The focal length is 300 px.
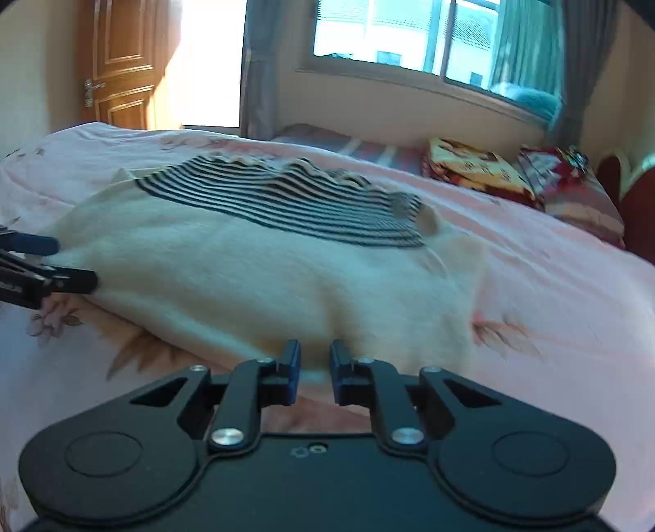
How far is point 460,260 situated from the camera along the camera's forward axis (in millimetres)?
263

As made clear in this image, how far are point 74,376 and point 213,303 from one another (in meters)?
0.11

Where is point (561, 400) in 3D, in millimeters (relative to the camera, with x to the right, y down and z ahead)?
(177, 89, 159)

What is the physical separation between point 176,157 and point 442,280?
1.451 feet

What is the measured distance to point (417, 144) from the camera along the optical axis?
1.64m

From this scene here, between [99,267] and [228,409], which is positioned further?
[99,267]

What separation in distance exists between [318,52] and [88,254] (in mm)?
1986

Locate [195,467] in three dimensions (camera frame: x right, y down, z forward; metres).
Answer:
(-0.023, 0.036, 0.046)

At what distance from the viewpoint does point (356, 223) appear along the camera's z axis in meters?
0.28

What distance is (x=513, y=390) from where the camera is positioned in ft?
0.55

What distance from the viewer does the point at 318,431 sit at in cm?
14.3

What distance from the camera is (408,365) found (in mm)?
169

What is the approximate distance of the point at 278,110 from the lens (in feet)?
5.82

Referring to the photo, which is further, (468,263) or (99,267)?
(468,263)

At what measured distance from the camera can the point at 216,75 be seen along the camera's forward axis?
6.982 feet

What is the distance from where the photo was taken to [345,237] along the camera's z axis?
0.864 feet

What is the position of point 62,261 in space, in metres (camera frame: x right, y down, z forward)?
(-0.235, -0.017, 0.204)

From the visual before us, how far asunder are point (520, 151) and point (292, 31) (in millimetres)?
1556

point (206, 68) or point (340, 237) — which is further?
point (206, 68)

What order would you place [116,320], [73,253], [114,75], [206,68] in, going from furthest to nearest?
[206,68], [114,75], [73,253], [116,320]

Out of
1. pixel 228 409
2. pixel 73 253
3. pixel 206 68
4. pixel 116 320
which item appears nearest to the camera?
pixel 228 409

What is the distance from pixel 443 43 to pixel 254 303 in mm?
1954

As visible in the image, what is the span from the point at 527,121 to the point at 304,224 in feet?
6.25
